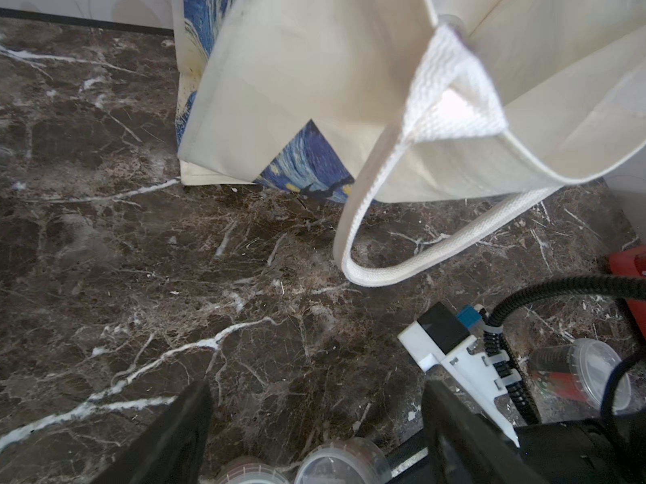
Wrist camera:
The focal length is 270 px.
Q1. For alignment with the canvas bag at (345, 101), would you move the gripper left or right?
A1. It's right for the canvas bag.

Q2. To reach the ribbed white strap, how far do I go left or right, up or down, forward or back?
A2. 4.2 cm to the right, 8.5 cm up and 3.0 cm forward.

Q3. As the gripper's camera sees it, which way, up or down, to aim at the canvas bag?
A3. It's up.

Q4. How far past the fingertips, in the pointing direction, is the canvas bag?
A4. The canvas bag is 8.5 cm ahead.

